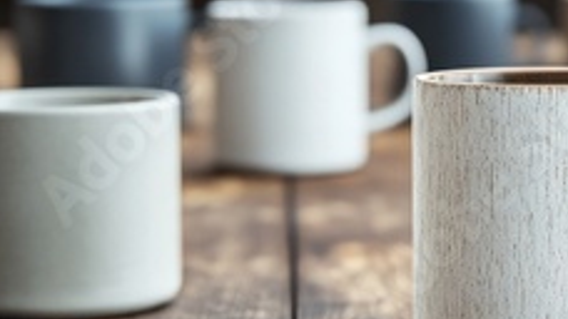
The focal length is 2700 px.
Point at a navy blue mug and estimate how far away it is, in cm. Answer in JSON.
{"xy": [103, 33], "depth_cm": 137.5}
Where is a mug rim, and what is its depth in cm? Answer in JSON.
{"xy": [546, 78], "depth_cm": 92.2}
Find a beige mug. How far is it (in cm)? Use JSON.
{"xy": [564, 223], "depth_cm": 85.5}
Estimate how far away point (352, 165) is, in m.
1.310
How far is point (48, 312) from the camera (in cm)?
94.4
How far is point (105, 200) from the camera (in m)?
0.951
